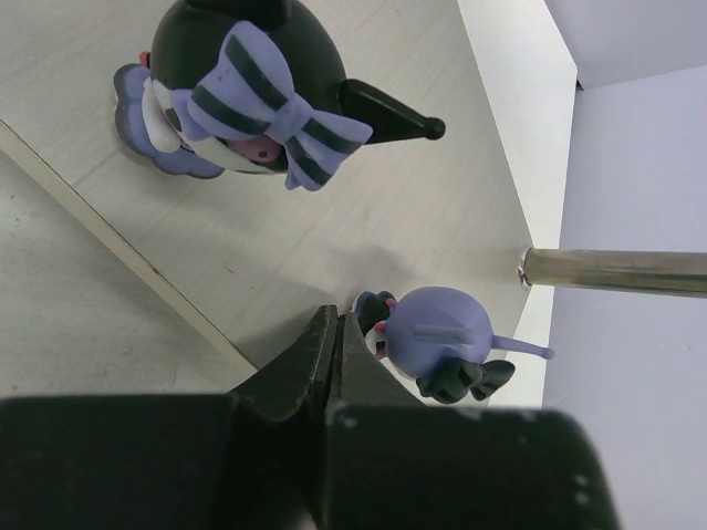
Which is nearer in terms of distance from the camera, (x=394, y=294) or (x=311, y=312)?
(x=311, y=312)

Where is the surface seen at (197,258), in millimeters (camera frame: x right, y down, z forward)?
(-43, -2, 119)

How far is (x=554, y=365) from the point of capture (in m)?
0.59

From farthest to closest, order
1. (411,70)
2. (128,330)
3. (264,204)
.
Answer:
(411,70), (128,330), (264,204)

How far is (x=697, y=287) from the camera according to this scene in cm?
24.0

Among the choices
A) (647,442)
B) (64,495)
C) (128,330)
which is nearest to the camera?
(64,495)

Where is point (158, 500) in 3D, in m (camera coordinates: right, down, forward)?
(-0.013, 0.016, 0.029)

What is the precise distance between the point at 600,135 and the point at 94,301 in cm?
67.7

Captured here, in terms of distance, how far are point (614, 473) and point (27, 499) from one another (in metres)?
0.64

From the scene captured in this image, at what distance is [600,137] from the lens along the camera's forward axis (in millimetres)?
622

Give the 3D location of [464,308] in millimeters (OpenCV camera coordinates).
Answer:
(34, 13, 135)

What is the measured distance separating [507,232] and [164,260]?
0.22 meters

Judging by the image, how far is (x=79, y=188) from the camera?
9.7cm

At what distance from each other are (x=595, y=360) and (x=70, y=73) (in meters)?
0.62

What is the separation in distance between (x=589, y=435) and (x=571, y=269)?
379 millimetres

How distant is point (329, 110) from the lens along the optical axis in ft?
0.26

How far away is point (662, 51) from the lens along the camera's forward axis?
0.55 meters

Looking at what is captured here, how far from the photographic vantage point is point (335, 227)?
159mm

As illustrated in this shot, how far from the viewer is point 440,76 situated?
0.682 ft

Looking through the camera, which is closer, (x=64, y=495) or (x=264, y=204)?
(x=64, y=495)

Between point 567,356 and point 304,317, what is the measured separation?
540 millimetres

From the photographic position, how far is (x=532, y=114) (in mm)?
472

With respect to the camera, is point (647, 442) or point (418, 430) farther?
point (647, 442)
